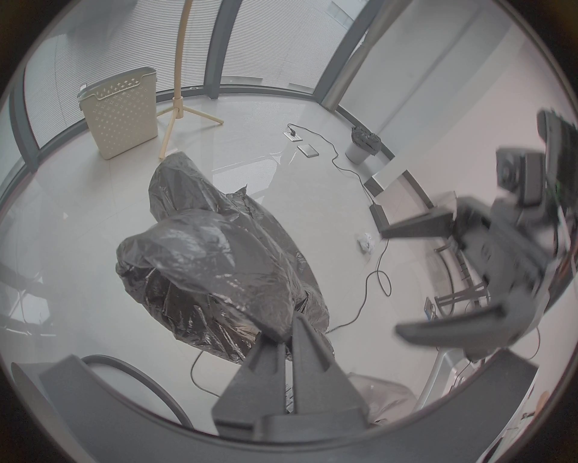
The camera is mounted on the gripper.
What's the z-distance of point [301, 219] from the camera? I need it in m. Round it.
I'd say 0.71 m.
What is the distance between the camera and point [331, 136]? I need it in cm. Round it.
Roughly 129 cm.
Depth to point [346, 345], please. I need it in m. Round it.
Point [346, 345] sits about 0.52 m away.
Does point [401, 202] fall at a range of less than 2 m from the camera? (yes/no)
yes
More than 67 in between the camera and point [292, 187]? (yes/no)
no
